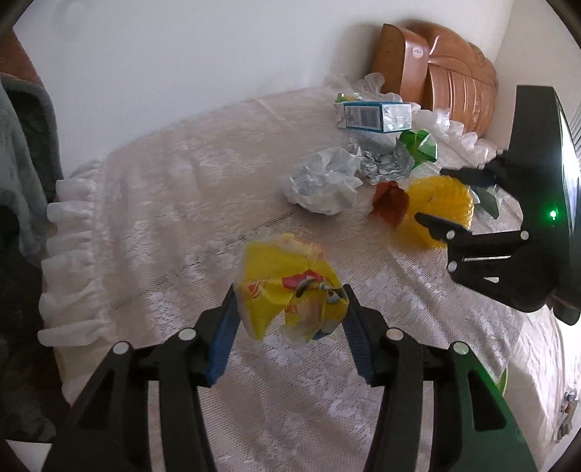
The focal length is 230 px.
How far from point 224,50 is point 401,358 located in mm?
454

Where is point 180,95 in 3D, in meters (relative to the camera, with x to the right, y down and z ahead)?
(-0.191, -0.244, 0.314)

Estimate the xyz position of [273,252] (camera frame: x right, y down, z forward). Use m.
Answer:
(-0.008, 0.007, 0.105)

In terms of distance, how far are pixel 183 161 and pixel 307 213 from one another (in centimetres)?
18.0

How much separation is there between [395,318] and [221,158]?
0.267m

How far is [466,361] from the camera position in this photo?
53 mm

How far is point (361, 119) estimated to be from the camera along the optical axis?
278 millimetres

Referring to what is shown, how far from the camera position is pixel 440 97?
49.6cm

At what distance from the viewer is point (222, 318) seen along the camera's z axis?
0.282 feet

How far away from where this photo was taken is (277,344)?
0.538ft

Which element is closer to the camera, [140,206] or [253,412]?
[253,412]

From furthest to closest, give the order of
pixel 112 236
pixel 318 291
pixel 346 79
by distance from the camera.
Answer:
1. pixel 346 79
2. pixel 112 236
3. pixel 318 291

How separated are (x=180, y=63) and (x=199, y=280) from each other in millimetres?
349

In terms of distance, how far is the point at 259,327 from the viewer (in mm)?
91

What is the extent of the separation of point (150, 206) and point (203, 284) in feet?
0.393

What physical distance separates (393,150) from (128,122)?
434 mm

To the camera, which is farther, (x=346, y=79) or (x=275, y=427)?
(x=346, y=79)

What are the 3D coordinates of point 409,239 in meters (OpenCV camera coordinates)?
(0.127, 0.004, 0.223)

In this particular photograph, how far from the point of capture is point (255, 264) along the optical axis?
100 millimetres

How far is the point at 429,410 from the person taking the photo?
130 mm

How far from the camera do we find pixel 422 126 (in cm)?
35.6

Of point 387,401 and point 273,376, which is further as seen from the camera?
point 273,376

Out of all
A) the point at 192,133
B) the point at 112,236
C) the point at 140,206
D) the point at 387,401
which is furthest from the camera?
the point at 192,133
